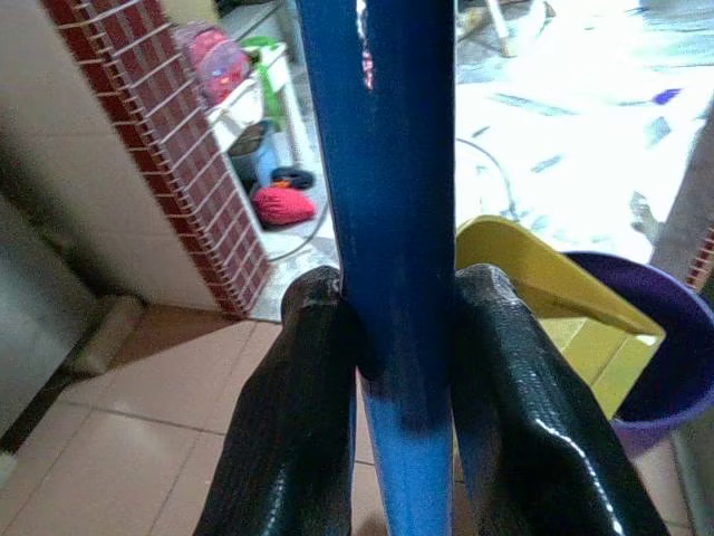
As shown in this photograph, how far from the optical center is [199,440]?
913mm

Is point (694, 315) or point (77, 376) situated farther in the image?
point (77, 376)

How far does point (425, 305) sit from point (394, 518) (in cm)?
7.2

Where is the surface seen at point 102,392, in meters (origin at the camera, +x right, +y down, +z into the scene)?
(-0.586, 0.303, 1.050)

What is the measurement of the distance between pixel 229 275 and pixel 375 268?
101.5 cm

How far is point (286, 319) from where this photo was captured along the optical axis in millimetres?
79

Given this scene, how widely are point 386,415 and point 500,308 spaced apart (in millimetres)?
36

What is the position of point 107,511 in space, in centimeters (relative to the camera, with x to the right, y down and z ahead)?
(-46.5, 47.0, 85.3)

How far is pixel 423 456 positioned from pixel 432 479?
1.1 cm

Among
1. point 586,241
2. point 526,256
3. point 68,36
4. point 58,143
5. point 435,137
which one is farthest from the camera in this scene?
point 586,241

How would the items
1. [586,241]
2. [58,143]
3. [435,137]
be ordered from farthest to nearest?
[586,241], [58,143], [435,137]

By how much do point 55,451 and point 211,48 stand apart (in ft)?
3.134

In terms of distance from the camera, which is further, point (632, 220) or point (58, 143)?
point (632, 220)

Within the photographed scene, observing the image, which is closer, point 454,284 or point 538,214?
point 454,284

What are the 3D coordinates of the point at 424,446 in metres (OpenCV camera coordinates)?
(0.015, 0.041, 0.100)

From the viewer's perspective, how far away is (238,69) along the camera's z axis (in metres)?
1.125

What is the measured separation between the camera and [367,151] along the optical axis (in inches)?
2.56

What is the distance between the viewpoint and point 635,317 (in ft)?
1.821

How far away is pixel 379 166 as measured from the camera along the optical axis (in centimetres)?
6.6

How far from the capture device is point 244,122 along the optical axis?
45.52 inches

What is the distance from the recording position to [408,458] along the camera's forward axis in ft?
0.337

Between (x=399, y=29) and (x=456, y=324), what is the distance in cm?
5.1

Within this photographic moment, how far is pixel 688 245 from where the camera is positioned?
2.511ft
